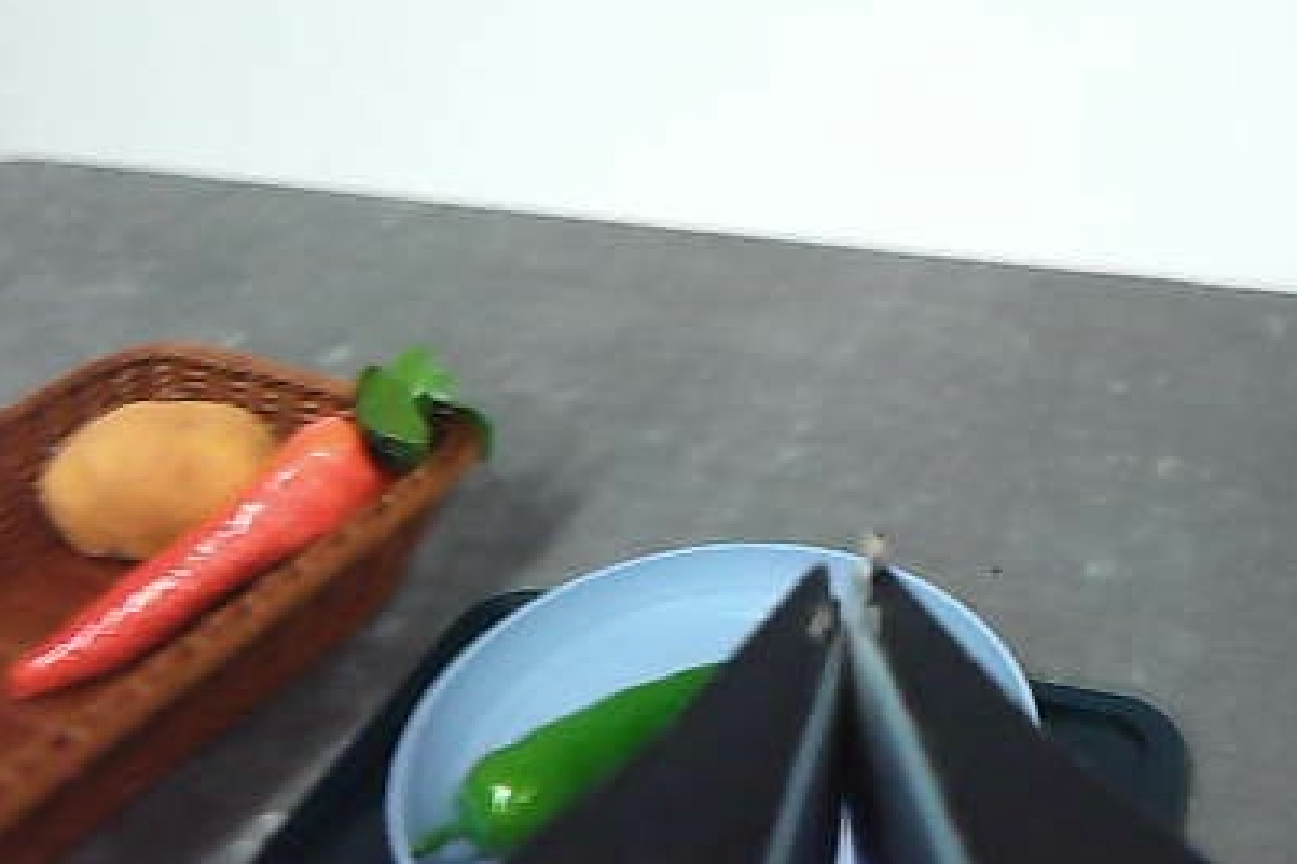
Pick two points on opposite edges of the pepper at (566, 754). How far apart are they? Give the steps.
True span ≈ 9.5 cm
Opposite edges: (423, 856), (684, 670)
Span in pixels = sqrt((684 - 423)^2 + (856 - 670)^2) = 320 px
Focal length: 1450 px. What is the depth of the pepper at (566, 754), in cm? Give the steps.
Distance = focal length * true span / span in pixels = 1450 * 9.5 / 320 = 43.0 cm
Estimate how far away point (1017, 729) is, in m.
0.097
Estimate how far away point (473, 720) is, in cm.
47.2
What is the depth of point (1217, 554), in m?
0.575
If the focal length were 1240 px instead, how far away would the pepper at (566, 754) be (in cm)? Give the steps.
Distance = focal length * true span / span in pixels = 1240 * 9.5 / 320 = 36.8 cm
